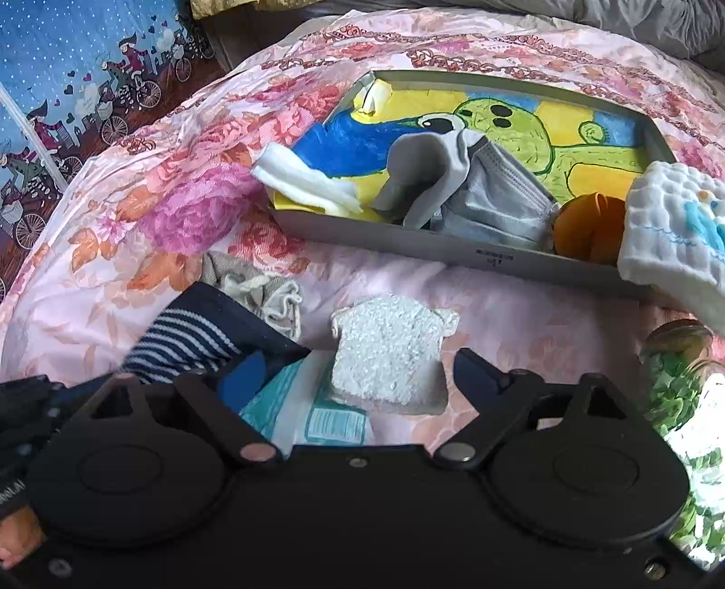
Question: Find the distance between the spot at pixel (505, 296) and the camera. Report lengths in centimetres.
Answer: 21.5 cm.

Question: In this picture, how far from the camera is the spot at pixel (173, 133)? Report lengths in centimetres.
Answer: 45.5 cm.

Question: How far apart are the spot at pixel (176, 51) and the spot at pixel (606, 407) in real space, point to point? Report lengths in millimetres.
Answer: 1389 mm.

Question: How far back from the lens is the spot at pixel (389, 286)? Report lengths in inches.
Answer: 9.1 in.

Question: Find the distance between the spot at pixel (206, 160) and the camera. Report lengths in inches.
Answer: 13.9 in.

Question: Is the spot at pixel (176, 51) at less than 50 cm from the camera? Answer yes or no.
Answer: No.

